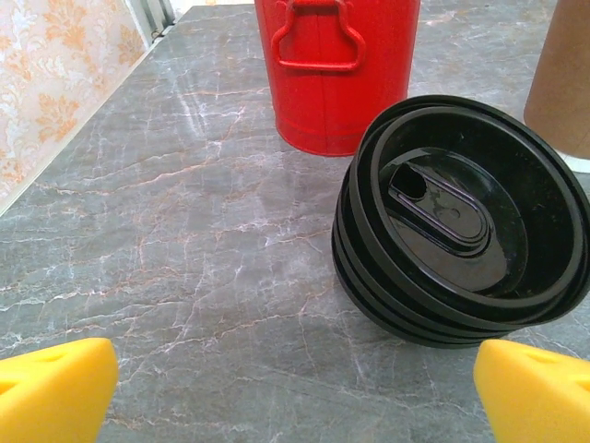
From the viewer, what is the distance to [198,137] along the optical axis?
0.264 m

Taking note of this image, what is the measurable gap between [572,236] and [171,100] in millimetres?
284

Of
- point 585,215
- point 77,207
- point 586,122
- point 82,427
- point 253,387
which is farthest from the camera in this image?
point 77,207

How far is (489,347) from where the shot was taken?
0.088m

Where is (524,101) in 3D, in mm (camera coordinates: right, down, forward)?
(160, -83, 246)

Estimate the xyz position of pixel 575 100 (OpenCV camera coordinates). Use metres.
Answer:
(0.139, -0.060, 0.176)

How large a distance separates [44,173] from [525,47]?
381mm

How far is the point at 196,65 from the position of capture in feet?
1.095

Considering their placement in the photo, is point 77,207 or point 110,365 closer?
point 110,365

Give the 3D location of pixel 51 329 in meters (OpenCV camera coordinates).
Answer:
(-0.120, 0.054, 0.181)

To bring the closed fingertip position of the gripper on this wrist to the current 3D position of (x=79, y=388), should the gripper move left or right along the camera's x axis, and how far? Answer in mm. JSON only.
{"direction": "left", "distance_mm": 48}

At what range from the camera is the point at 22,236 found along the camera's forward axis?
22.3 centimetres

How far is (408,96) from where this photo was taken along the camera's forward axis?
0.869 feet

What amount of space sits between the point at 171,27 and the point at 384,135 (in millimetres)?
409

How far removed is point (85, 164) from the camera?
10.25 inches

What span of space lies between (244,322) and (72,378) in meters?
0.098

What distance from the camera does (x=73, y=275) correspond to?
0.200 metres

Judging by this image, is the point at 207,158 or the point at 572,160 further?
the point at 207,158

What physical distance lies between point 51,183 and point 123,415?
17.8cm

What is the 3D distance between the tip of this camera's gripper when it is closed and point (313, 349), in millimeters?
69

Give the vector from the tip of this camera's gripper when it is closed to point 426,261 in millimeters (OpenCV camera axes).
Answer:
(48, -21, 36)

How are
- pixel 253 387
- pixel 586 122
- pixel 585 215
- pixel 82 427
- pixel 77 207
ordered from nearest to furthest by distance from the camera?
pixel 82 427, pixel 585 215, pixel 253 387, pixel 586 122, pixel 77 207

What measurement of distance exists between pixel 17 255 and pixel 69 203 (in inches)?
1.68

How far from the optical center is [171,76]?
327 mm

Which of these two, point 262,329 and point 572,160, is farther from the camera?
point 572,160

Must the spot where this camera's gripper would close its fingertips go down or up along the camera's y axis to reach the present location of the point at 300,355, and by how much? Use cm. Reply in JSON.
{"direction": "down", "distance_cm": 2.3}

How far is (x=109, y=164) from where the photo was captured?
25.7 cm
